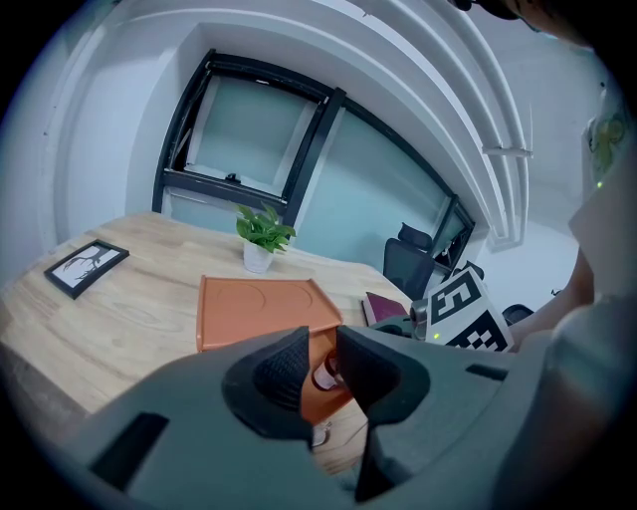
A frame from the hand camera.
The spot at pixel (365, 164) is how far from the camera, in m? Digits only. 1.053
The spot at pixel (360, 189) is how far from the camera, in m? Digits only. 1.131
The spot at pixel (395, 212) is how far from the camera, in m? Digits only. 1.320
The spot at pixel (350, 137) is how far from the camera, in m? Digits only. 0.935
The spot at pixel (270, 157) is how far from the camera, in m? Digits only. 0.951
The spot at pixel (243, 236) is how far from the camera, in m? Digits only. 0.393
